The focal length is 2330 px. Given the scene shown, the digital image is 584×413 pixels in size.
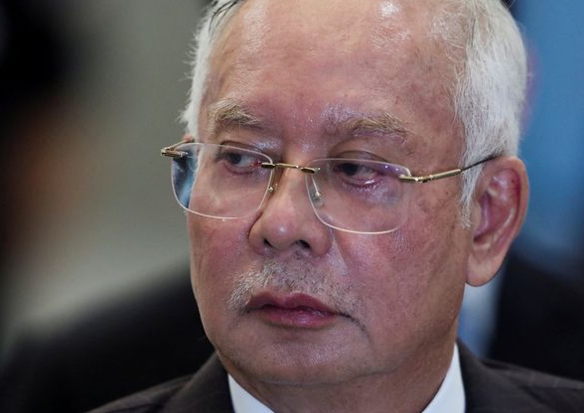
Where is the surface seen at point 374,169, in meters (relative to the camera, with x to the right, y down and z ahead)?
(0.17, -0.08, 4.88)

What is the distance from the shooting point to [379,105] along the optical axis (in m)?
4.86

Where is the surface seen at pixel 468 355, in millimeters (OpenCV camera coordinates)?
(442, 375, 5836)

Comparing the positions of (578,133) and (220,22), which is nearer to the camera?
(220,22)

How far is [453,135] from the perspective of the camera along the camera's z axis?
5129 millimetres

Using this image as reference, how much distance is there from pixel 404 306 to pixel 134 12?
2.59 metres

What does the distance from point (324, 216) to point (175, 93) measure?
2.55 metres

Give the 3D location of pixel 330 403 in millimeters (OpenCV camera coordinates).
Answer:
(83, 426, 5023)

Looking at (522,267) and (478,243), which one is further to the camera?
(522,267)

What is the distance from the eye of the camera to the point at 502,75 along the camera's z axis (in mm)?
5443

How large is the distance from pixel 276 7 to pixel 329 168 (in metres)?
0.45

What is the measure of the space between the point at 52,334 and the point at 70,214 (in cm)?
39

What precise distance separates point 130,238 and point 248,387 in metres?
2.21

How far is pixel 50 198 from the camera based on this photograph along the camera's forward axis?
7.22 m

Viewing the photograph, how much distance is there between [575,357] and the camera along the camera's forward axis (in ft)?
24.6

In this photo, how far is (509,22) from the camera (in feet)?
18.5

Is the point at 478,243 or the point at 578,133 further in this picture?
the point at 578,133

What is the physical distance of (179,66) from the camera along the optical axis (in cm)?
728

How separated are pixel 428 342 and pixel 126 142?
2.38 metres

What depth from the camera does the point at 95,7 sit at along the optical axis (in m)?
7.18

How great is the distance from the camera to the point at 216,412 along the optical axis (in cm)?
521
